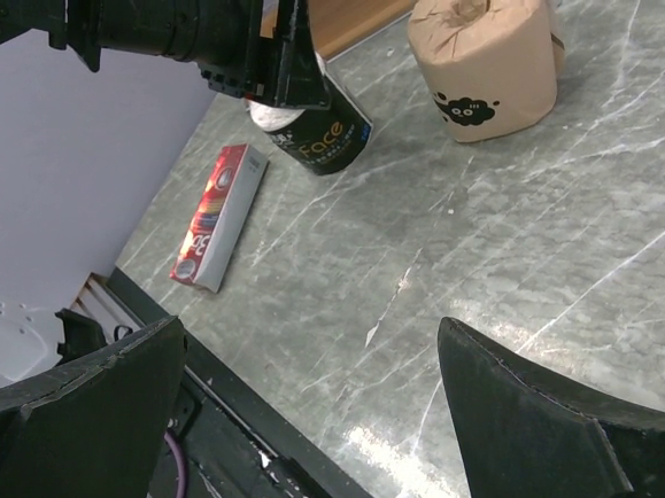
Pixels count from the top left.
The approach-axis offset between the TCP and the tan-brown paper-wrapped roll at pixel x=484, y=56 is 27.0 centimetres.
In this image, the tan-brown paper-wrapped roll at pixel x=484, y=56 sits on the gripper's right.
